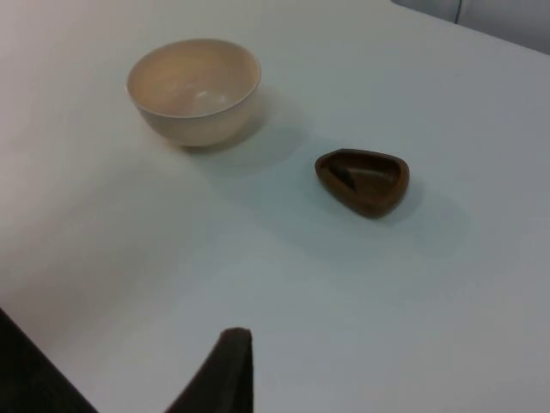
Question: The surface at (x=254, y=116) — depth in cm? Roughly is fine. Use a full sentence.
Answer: Judging by eye, the surface at (x=254, y=116) is 62 cm from the camera.

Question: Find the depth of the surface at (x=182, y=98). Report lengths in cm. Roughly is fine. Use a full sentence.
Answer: Judging by eye, the surface at (x=182, y=98) is 63 cm from the camera.

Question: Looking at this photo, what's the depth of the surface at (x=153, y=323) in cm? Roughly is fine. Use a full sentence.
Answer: The scene depth at the surface at (x=153, y=323) is 45 cm.

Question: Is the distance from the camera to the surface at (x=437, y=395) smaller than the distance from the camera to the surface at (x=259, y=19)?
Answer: yes

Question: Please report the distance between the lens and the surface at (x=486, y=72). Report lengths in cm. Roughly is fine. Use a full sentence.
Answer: The distance between the camera and the surface at (x=486, y=72) comes out to 66 cm.

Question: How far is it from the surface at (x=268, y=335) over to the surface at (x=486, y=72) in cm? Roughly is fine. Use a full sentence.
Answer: The straight-line distance between the surface at (x=268, y=335) and the surface at (x=486, y=72) is 45 cm.

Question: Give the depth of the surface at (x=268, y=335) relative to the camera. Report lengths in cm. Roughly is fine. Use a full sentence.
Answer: From the viewpoint of this photo, the surface at (x=268, y=335) is 43 cm away.

